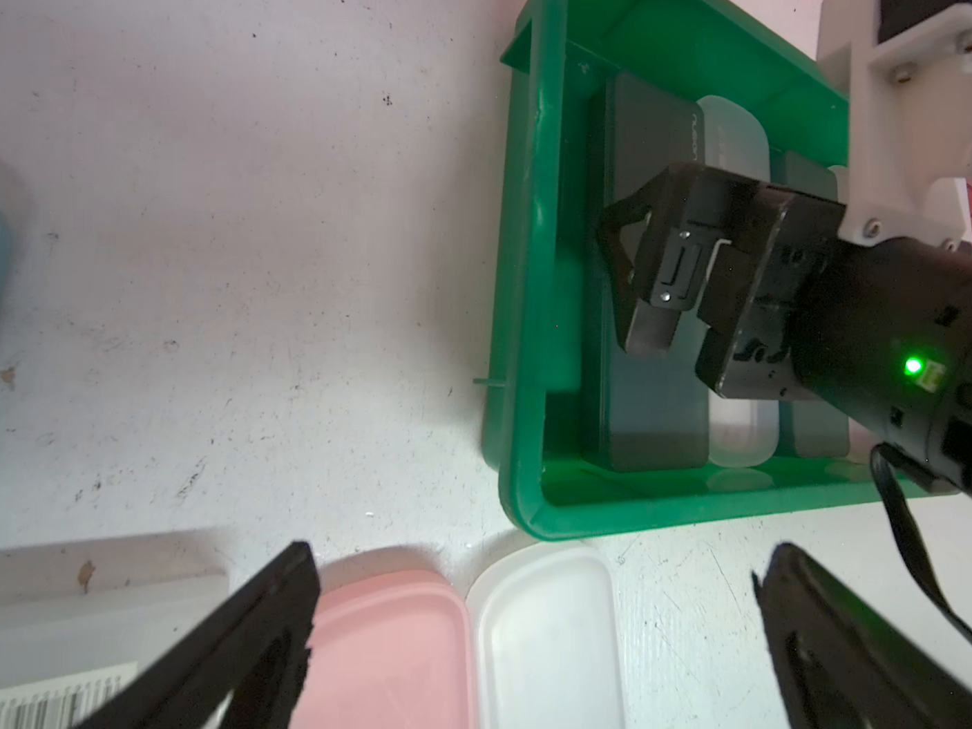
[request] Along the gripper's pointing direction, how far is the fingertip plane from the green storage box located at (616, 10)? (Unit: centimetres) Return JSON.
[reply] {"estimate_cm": 22.1}
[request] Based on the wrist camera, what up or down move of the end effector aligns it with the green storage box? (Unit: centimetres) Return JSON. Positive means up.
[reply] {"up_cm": 10.8}
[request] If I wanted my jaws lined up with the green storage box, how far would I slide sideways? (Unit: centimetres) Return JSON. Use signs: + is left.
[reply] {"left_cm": -4.1}
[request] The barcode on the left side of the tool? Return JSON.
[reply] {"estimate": true}
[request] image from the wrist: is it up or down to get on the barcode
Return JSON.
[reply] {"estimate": "down"}
